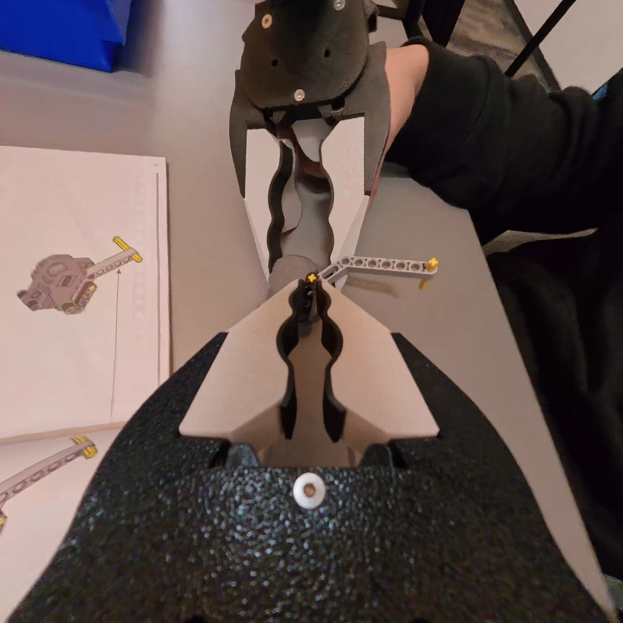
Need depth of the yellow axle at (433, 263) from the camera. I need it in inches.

~5.8 in

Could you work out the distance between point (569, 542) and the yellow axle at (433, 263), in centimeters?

~24.7 cm

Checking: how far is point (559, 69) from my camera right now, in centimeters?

~207.5 cm

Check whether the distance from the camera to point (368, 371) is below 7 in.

Yes

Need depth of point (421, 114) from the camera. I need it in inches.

~8.3 in

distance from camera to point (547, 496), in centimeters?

~20.7 cm

